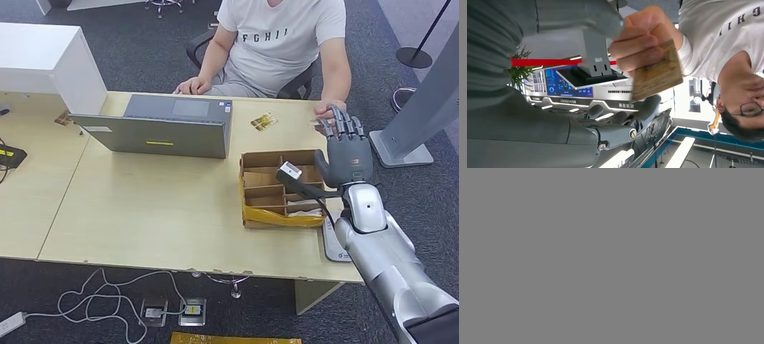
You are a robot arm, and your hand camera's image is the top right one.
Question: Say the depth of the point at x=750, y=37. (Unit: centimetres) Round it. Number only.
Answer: 51

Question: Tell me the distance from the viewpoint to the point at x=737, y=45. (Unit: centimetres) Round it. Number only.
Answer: 53

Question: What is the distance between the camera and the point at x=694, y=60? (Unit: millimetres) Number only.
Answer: 596

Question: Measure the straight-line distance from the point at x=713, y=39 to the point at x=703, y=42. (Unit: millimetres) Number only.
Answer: 30

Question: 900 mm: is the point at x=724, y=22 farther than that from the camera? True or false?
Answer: False.

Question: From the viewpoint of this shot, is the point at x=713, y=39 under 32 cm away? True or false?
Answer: False.

